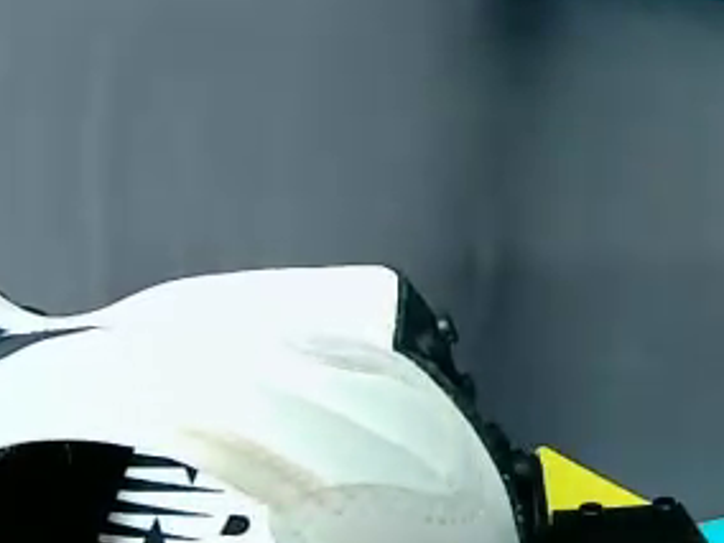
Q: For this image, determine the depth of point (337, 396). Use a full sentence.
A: From where the picture was taken, point (337, 396) is about 81 millimeters away.
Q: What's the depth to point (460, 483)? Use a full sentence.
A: The depth of point (460, 483) is 77 millimeters.
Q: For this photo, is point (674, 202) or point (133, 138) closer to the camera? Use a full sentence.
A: In this photo, of point (674, 202) and point (133, 138), the one closer to the camera is point (674, 202).
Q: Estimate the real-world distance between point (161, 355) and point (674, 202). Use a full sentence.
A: Point (161, 355) and point (674, 202) sit about 345 millimeters from each other.
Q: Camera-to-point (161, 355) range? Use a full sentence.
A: Point (161, 355) is at a depth of 85 millimeters.
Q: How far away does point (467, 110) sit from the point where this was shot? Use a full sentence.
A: From the viewpoint of this photo, point (467, 110) is 336 millimeters away.
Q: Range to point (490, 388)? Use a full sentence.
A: Point (490, 388) lies at roughly 351 millimeters from the camera.
